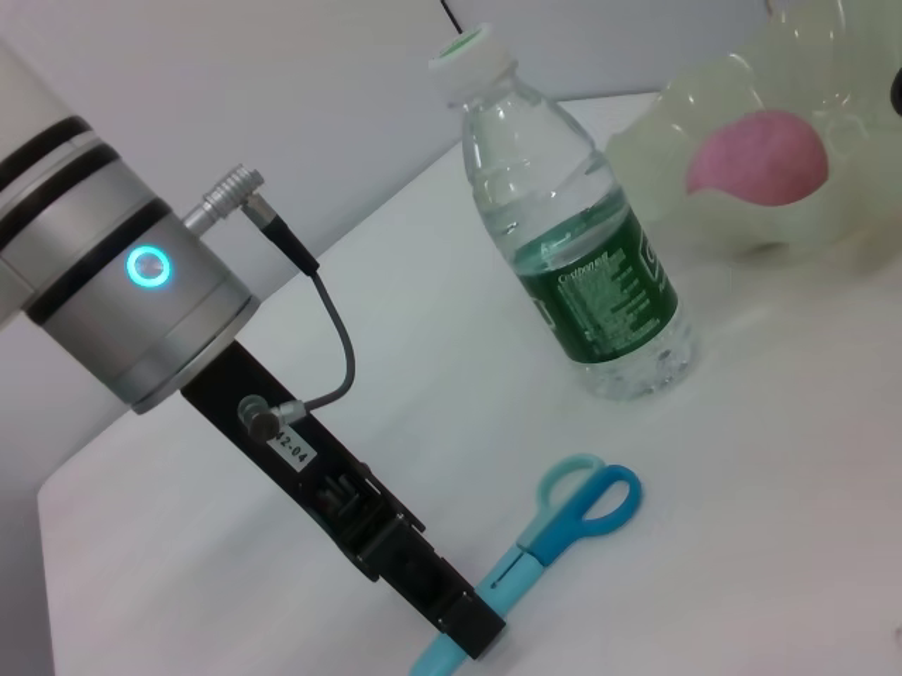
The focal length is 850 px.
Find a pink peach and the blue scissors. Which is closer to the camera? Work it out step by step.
Pink peach: pixel (754, 152), depth ≈ 41.8 cm
Blue scissors: pixel (564, 523), depth ≈ 35.6 cm
Depths: 35.6 < 41.8
Answer: blue scissors
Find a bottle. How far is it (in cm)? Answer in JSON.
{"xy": [592, 269], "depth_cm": 36.4}
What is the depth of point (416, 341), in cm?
59.1
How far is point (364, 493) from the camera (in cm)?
30.9
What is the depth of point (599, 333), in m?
0.38
